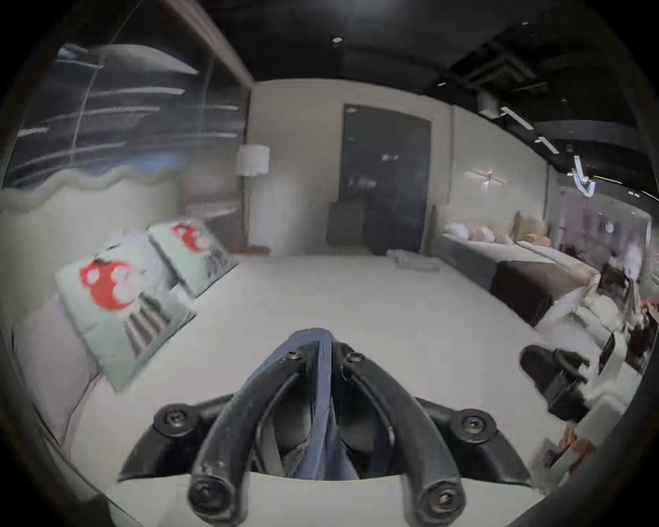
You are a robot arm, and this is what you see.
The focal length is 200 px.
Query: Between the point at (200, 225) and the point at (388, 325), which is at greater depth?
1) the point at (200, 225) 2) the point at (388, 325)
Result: 1
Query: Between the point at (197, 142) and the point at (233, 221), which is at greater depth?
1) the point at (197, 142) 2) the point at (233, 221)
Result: 2
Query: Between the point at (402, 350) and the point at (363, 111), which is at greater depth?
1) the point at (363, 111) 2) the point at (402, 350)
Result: 1
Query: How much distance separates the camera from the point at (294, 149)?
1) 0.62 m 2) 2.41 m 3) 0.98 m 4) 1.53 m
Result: 2
